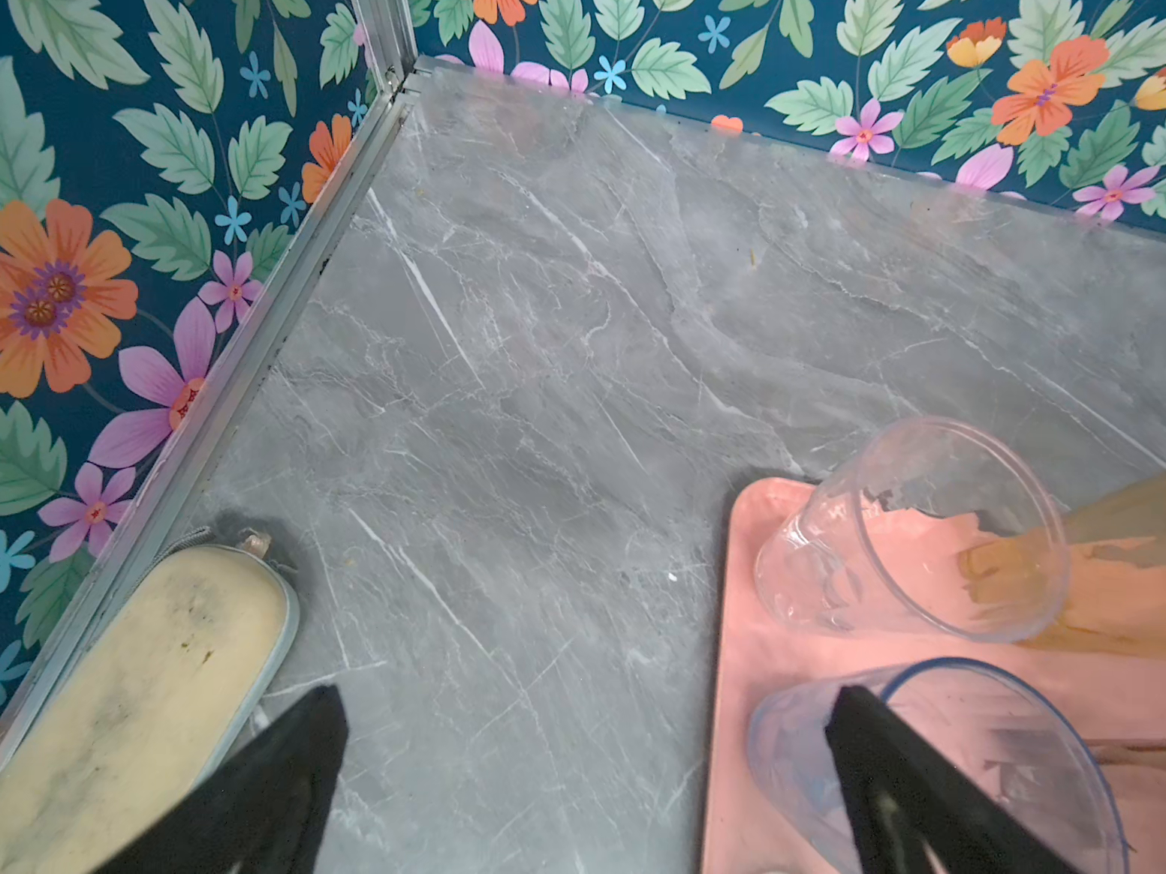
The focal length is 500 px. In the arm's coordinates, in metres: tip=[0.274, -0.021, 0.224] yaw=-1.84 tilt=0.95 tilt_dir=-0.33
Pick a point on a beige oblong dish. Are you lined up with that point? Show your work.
Beige oblong dish: pixel (138, 728)
Where the gripper would land if lowered vertically: (563, 709)
Gap right in the picture ≈ -0.190 m
Gap up in the picture ≈ -0.008 m
Picture right, in the arm's axes = (cos(yaw), sin(yaw)) = (cos(-1.84), sin(-1.84)) = (-0.266, -0.964)
Picture up, in the arm's axes = (-sin(yaw), cos(yaw)) = (0.964, -0.266)
Move = gap right · picture right + gap up · picture up = -0.190 · (-0.266, -0.964) + (-0.008) · (0.964, -0.266) = (0.043, 0.185) m
Goal = tip + move = (0.274, -0.021) + (0.043, 0.185) = (0.317, 0.164) m
Length of the move = √(0.043² + 0.185²) = 0.190 m
Lined up (within 0.02 m)? 0.190 ≥ 0.02, so no
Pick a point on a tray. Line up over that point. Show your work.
Tray: pixel (1119, 697)
Where the gripper would land if lowered vertically: (563, 709)
Gap right in the picture ≈ 0.341 m
Gap up in the picture ≈ 0.006 m
Picture right, in the arm's axes = (cos(yaw), sin(yaw)) = (cos(-1.84), sin(-1.84)) = (-0.266, -0.964)
Picture up, in the arm's axes = (-sin(yaw), cos(yaw)) = (0.964, -0.266)
Move = gap right · picture right + gap up · picture up = 0.341 · (-0.266, -0.964) + 0.006 · (0.964, -0.266) = (-0.085, -0.330) m
Goal = tip + move = (0.274, -0.021) + (-0.085, -0.330) = (0.189, -0.351) m
Length of the move = √((-0.085)² + (-0.330)²) = 0.341 m
Lined up before the move (within 0.02 m)? 0.341 ≥ 0.02, so no
